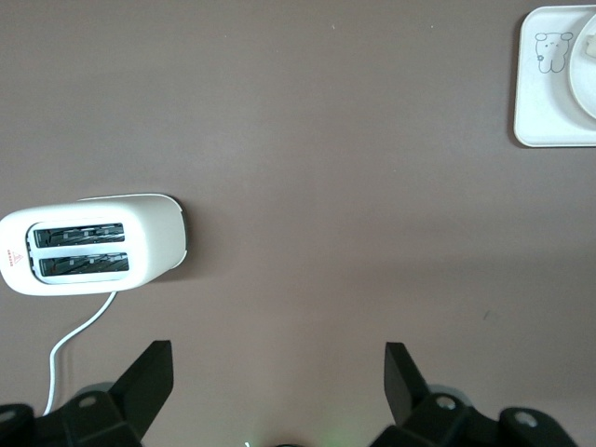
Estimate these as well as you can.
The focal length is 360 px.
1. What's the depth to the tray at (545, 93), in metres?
Close to 0.603 m.
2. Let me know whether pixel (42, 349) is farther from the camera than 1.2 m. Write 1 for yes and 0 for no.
0
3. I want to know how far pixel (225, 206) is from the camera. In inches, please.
The camera is 25.4 in from pixel (225, 206).
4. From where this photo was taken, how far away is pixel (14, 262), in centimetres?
Estimated at 49.8 cm.
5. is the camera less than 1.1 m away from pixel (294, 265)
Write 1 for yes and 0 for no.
1
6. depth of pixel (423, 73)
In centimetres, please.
Roughly 60.8 cm.
